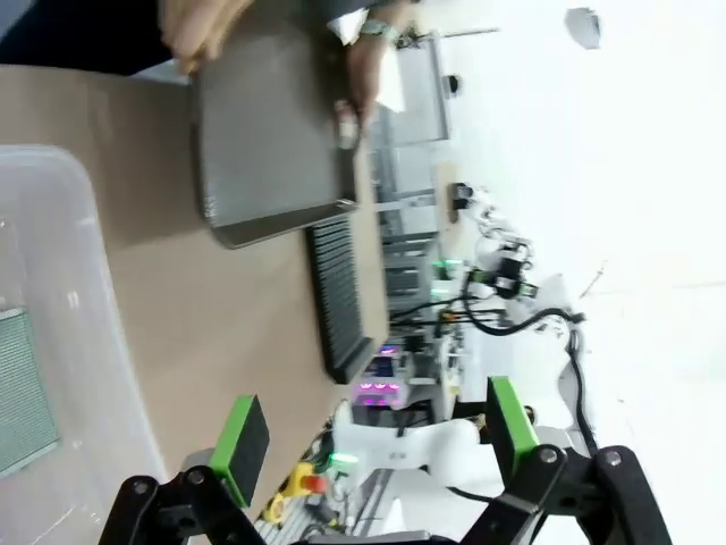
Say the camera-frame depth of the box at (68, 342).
255 mm
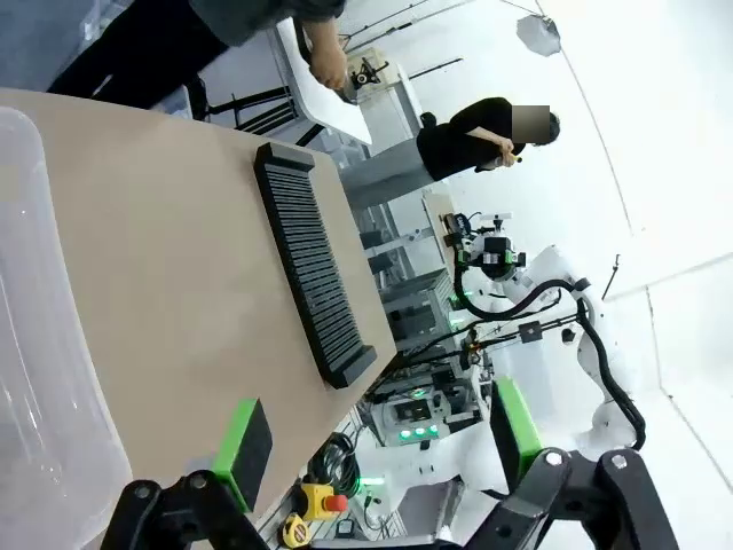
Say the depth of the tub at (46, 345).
270 mm
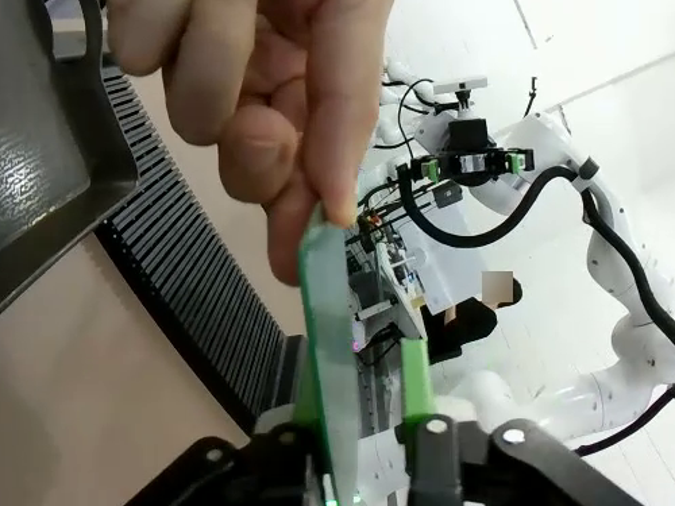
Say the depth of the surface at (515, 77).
3887 mm
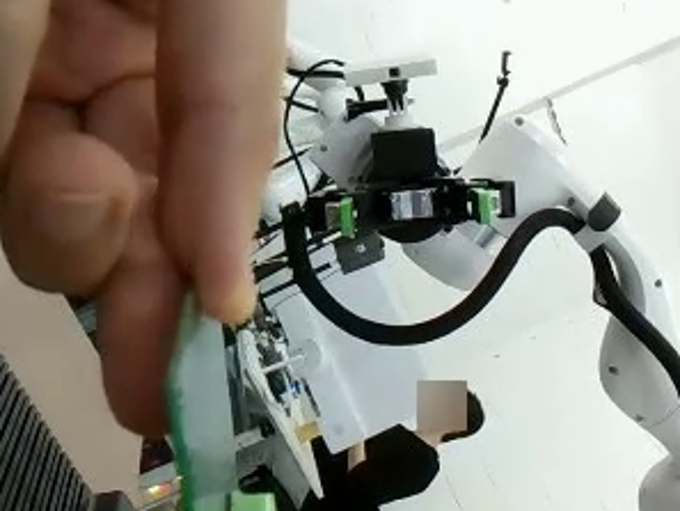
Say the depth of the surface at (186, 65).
144 mm
